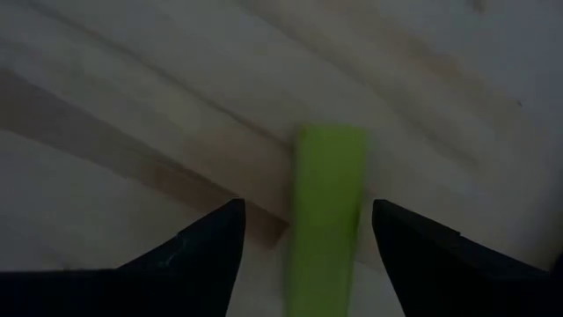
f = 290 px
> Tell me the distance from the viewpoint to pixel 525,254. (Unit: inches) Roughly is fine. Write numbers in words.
Five inches
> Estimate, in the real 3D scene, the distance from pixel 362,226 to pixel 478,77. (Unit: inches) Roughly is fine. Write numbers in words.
Three inches
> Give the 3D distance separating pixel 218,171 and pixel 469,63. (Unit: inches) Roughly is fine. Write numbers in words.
Four inches
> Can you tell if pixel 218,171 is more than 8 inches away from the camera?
No
